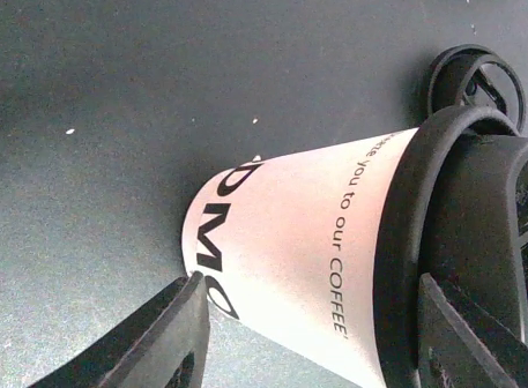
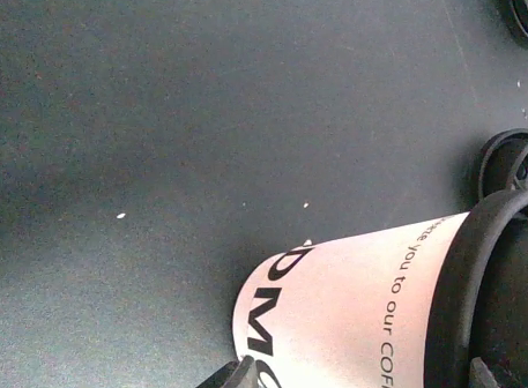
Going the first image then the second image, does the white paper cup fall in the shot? yes
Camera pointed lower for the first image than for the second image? yes
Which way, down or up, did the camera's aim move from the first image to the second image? up
